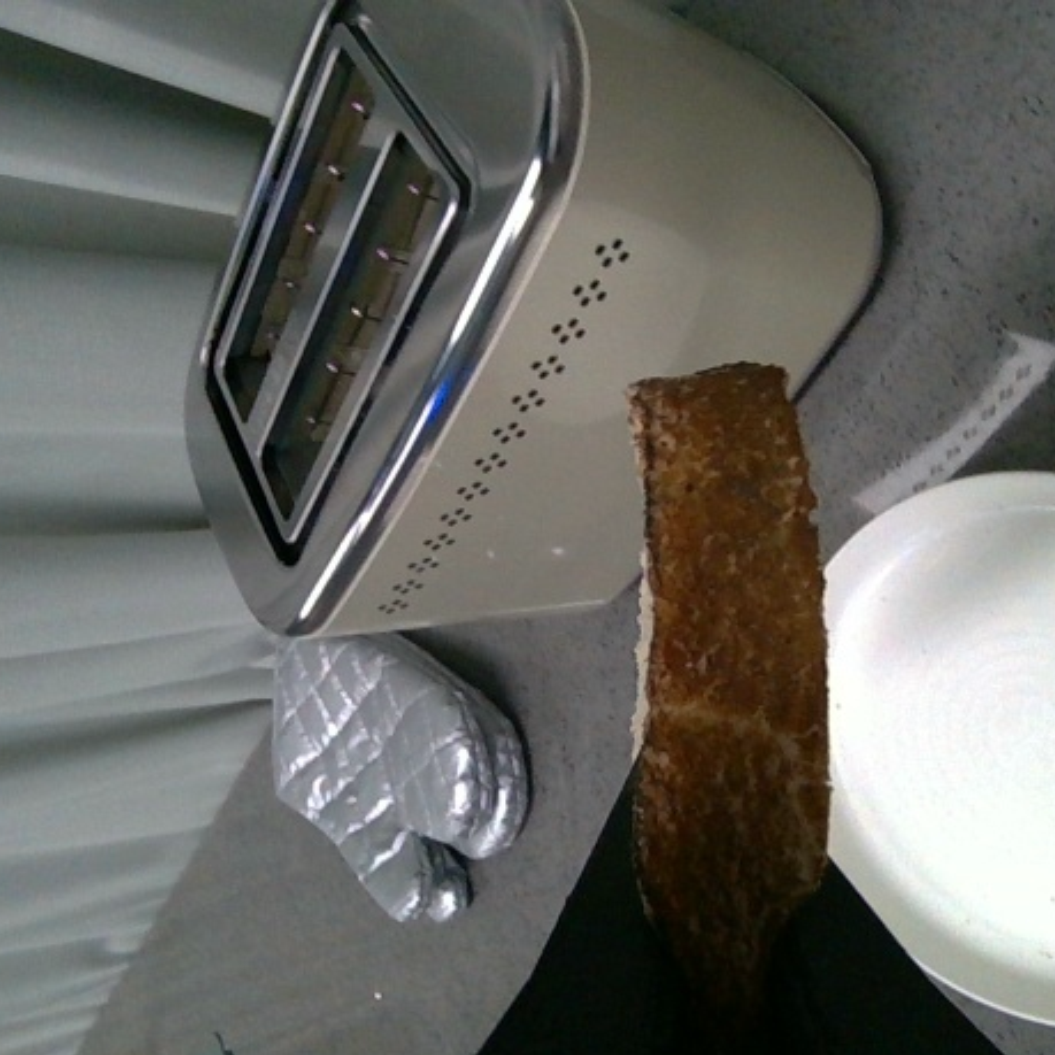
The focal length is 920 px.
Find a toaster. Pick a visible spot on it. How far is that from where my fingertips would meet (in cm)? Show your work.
Where the fingertips would meet: pixel (661, 768), depth ≈ 10.0 cm
Toaster: pixel (525, 208), depth ≈ 23.8 cm
Forward = object depth - fingertip depth = 23.8 - 10.0 = 13.8 cm
Right of the fingertips ≈ -2.5 cm
Down from the fingertips ≈ -11.5 cm
Distance = sqrt(forward^2 + right^2 + down^2) = sqrt(13.8^2 + (-2.5)^2 + (-11.5)^2) = 18.1 cm
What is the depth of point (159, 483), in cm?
55.2
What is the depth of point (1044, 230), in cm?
31.2
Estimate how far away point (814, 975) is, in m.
0.066
